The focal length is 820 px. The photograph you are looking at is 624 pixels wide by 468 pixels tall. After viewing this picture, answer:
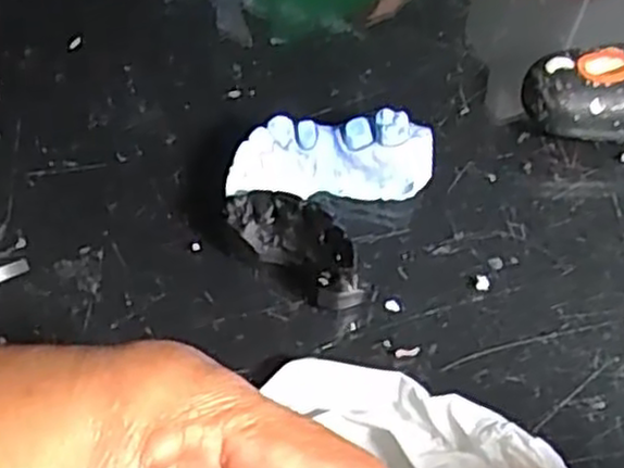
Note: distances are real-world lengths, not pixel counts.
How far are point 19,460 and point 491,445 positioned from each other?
0.366ft

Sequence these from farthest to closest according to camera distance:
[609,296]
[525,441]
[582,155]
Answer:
[582,155], [609,296], [525,441]

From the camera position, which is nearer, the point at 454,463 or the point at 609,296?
the point at 454,463

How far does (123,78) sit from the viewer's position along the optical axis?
0.277 m

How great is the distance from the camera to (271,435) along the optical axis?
0.152 m

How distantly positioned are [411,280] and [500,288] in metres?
0.026

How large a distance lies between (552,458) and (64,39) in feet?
0.691

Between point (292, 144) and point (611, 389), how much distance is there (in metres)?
0.114

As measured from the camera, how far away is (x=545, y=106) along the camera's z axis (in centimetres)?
25.4

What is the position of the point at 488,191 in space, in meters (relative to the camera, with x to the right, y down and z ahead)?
(0.056, -0.013, 0.260)

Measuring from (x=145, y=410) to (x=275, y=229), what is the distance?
0.310 feet

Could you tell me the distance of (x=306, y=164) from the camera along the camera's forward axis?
0.821ft

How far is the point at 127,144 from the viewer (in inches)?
10.37

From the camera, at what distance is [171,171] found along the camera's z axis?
0.850ft

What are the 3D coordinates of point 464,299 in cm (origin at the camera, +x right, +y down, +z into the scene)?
(4.5, 1.9, 24.2)

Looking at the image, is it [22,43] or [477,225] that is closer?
[477,225]

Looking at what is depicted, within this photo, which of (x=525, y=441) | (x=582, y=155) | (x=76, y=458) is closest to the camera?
(x=76, y=458)

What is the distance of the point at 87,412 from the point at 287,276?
0.104m

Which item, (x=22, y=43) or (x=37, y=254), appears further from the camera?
(x=22, y=43)

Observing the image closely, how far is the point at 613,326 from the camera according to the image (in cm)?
23.9

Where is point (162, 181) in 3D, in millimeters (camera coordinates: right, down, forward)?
(-47, -16, 257)

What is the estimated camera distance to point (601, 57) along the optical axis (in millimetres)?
255

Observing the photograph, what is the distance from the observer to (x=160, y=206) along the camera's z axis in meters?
0.252
